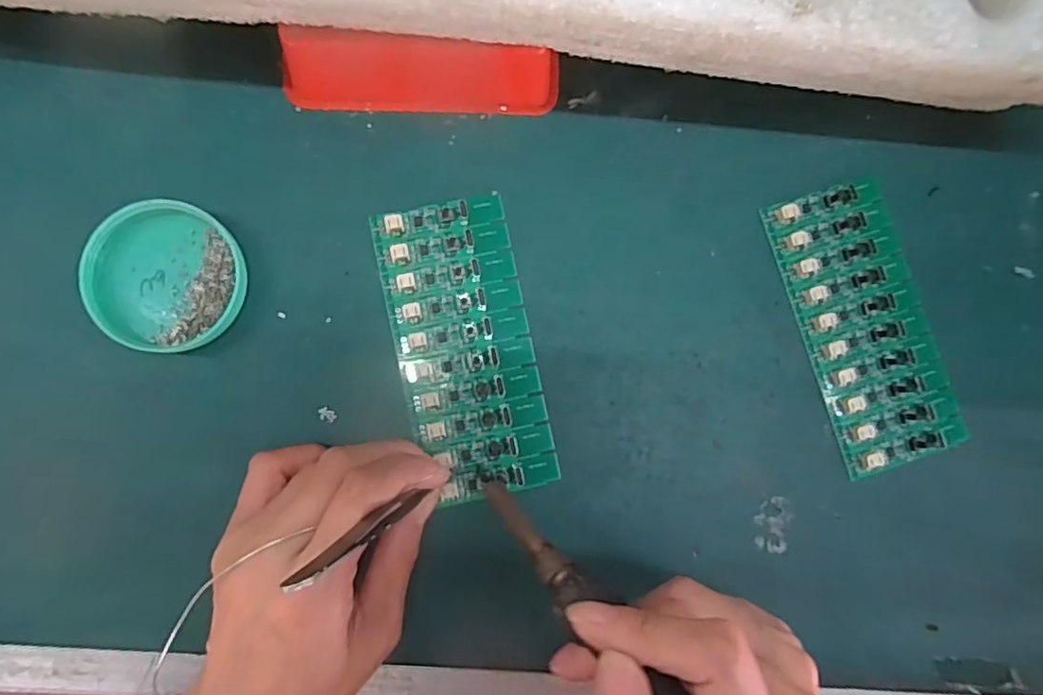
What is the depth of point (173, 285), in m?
0.259
